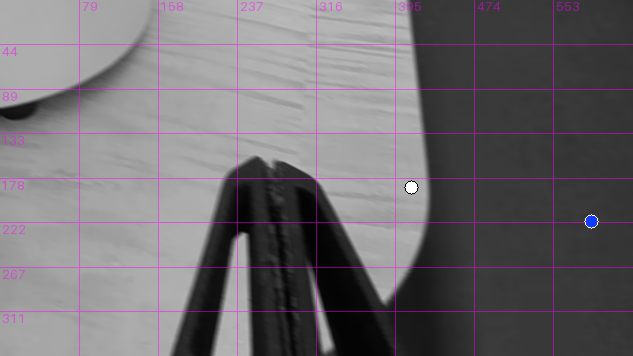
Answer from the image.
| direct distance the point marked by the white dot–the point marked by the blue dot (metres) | 0.421 |
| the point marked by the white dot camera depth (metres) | 0.316 |
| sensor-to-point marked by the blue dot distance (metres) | 0.671 |
